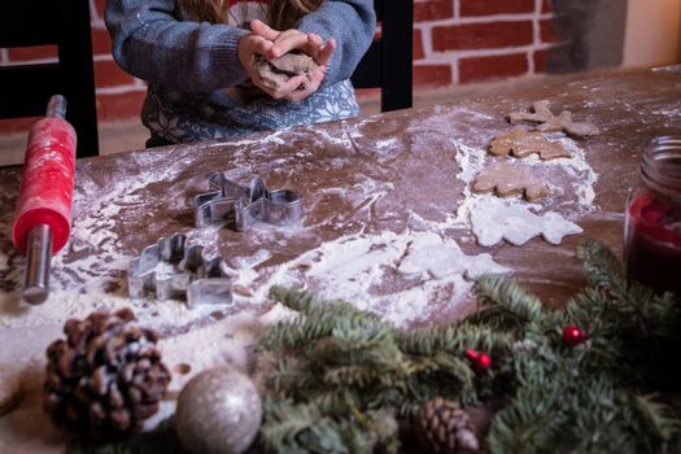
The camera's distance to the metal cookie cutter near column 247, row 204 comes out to 1.31 m.
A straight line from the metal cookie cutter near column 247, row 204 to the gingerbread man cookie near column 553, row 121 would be 0.41 m long.
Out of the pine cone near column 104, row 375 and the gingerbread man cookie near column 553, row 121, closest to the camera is the pine cone.
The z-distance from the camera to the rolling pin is 1.23 m.
